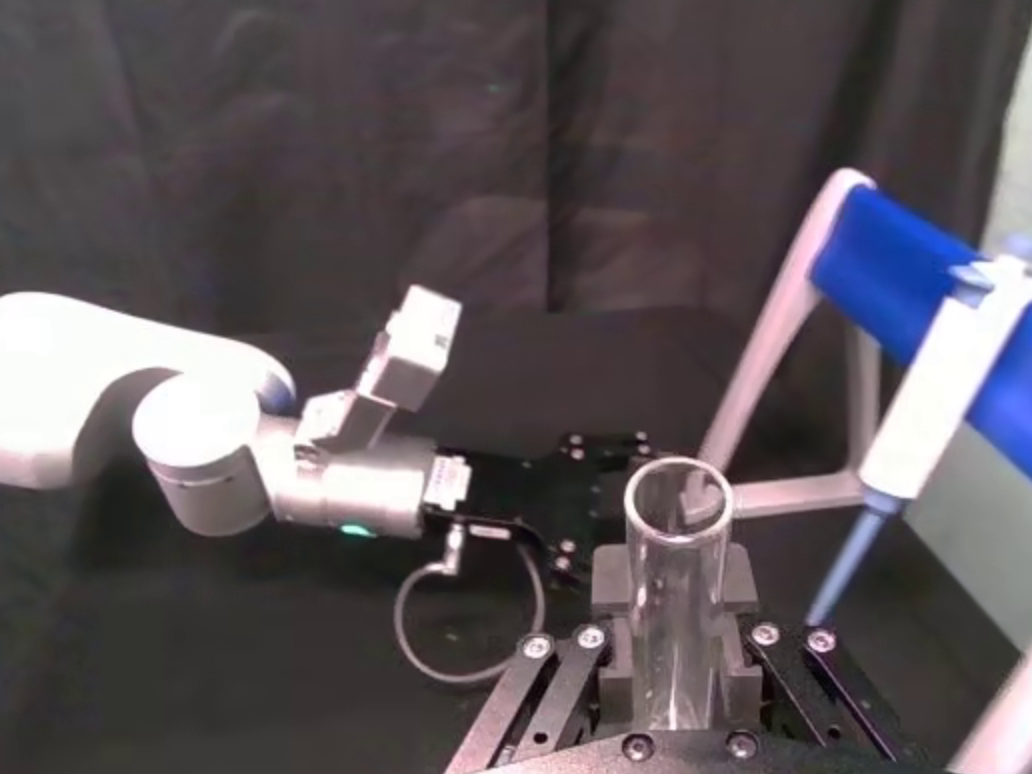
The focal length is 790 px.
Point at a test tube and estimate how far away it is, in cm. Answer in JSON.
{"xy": [677, 497], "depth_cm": 14.0}
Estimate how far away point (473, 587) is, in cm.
52.2
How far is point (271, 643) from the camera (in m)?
0.47
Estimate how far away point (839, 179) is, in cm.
50.3
